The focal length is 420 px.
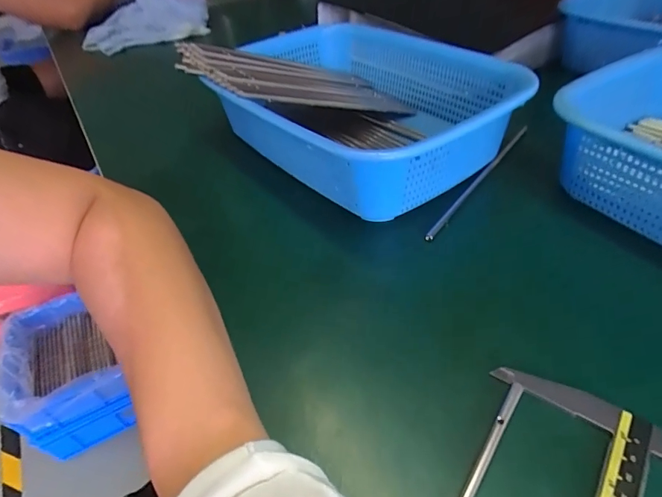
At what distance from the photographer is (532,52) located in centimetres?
48.9

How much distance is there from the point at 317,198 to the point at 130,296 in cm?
18.3

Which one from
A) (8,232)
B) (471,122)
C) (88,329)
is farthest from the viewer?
(88,329)

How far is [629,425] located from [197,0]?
2.467 ft

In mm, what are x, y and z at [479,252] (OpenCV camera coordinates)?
(124, 3, 349)

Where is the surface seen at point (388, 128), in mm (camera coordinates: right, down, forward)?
(57, -121, 423)

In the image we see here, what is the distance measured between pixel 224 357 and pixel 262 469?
0.07 m

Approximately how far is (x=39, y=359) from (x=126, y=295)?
0.89m

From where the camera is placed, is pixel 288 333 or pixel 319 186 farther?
pixel 288 333

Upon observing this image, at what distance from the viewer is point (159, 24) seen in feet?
2.13

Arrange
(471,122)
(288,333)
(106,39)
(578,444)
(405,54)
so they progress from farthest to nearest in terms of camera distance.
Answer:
(106,39), (288,333), (405,54), (471,122), (578,444)

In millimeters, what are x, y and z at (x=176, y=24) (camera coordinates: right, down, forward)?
(-232, -335, 630)

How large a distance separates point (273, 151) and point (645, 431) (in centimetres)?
30.8

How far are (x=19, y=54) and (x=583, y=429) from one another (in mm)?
1572

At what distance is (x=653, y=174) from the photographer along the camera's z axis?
26.6 cm

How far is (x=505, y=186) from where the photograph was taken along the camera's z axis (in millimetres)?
367

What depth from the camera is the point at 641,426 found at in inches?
7.95

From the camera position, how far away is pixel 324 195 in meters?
0.35

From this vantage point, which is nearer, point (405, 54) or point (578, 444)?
point (578, 444)

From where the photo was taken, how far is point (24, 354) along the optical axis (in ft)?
2.95

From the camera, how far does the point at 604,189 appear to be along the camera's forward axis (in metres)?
0.30

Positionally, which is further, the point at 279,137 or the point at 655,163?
the point at 279,137

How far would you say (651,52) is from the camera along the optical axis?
338mm
